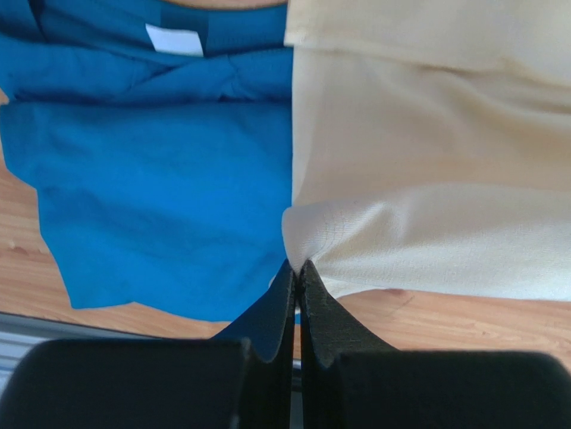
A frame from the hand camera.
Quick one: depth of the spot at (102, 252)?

The depth is 0.255 m.

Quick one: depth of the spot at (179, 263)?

The depth is 0.261 m.

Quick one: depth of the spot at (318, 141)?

The depth is 0.202 m.

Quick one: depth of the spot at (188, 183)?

The depth is 0.227 m.

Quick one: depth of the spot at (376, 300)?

The depth is 0.321 m.

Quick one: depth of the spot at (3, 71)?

The depth is 0.210 m.

